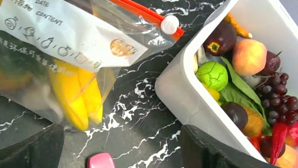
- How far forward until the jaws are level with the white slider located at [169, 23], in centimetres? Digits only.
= 11.6
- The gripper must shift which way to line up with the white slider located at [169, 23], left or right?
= right
